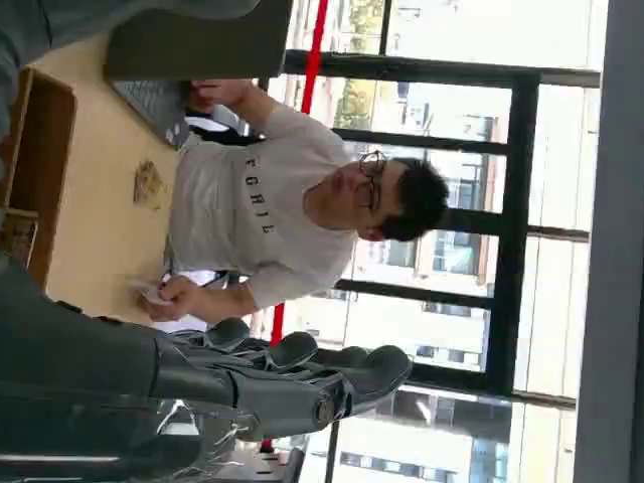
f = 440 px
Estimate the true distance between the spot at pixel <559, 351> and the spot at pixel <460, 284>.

0.93 metres

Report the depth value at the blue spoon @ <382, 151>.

I'd need a view that shows the blue spoon, and this one doesn't.

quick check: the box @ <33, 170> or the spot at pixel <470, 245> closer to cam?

the box @ <33, 170>

